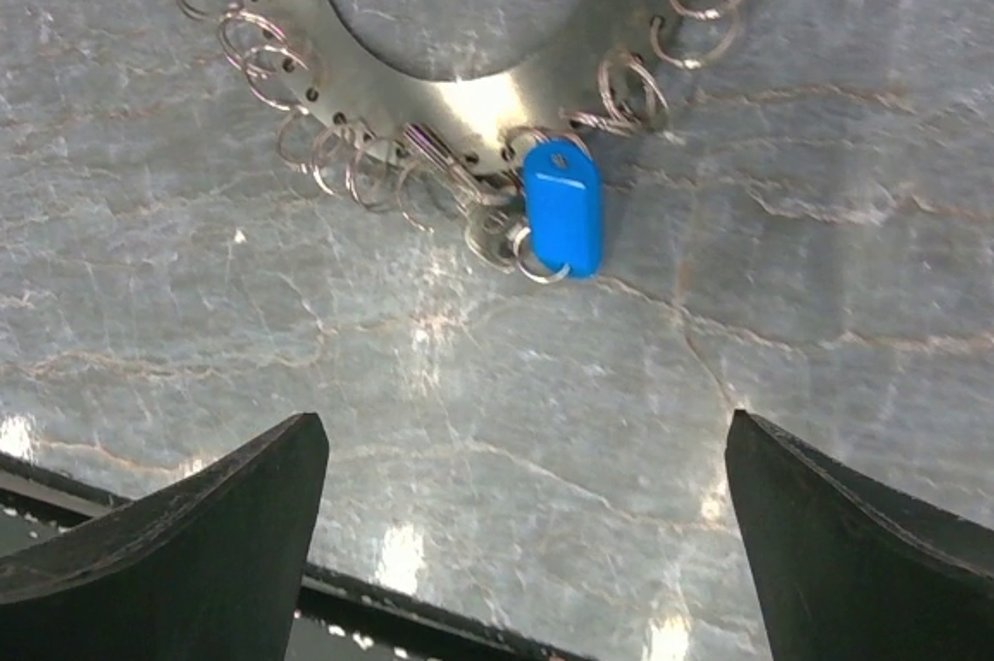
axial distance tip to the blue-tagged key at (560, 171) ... 83 millimeters
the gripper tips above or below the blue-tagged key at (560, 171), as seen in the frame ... below
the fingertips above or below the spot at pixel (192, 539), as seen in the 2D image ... above
